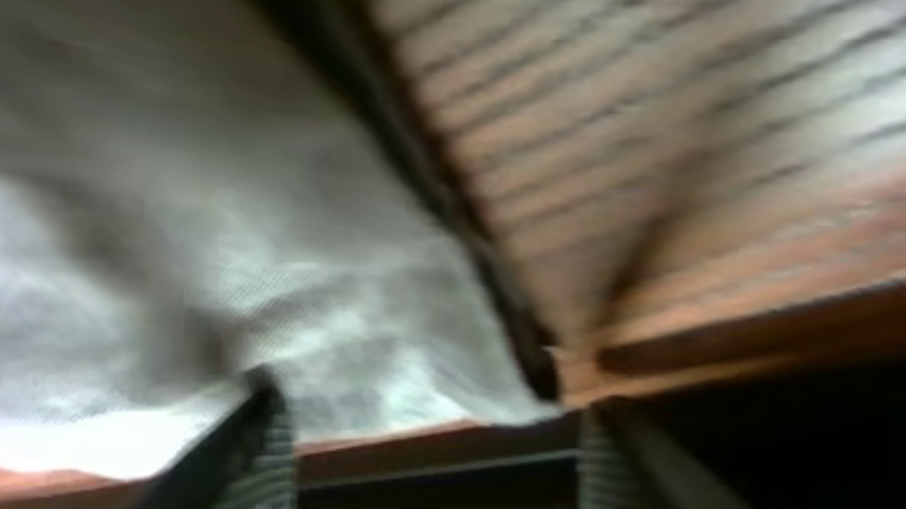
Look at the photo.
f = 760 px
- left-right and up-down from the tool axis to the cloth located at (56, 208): left: 3.3 cm / up: 4.0 cm
